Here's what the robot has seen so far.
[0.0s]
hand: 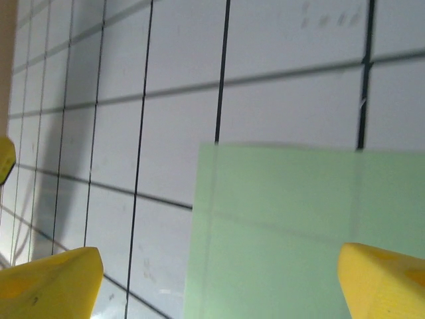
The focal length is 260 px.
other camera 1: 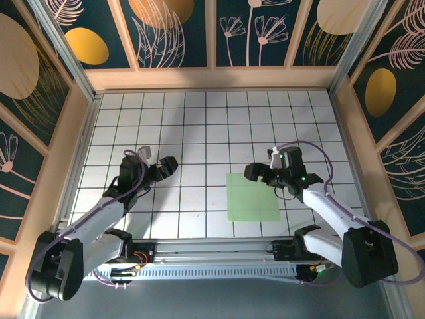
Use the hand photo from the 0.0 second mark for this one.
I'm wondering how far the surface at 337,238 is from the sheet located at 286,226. ~3.0 cm.
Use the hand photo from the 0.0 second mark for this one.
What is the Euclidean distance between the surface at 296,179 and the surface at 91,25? ~34.6 cm.
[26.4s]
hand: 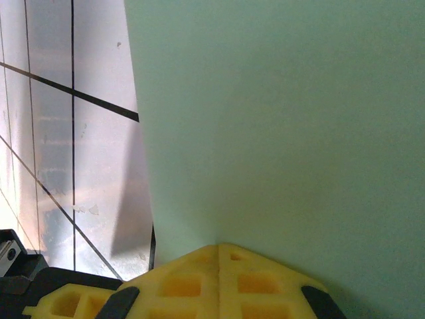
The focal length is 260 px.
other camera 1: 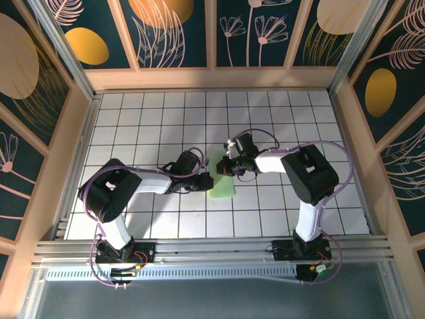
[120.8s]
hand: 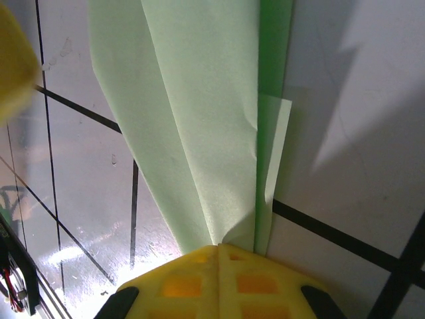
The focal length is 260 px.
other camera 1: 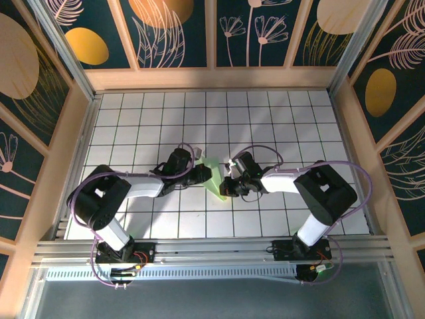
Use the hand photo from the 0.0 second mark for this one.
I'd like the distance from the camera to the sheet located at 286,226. ~16.4 cm.
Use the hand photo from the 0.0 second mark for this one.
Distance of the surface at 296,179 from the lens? ~16.2 cm.
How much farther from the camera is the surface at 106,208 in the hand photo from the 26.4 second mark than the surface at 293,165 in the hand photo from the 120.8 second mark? 8.8 cm.
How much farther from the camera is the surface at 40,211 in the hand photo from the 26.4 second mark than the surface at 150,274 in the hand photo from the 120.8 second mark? 19.7 cm.
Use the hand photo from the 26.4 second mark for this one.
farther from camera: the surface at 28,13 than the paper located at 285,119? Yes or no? Yes.
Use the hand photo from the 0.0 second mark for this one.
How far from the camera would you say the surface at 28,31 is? ~52.6 cm.
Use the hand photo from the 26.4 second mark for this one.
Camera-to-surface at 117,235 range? ~15.3 cm.
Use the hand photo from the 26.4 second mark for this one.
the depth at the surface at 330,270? ~6.7 cm.
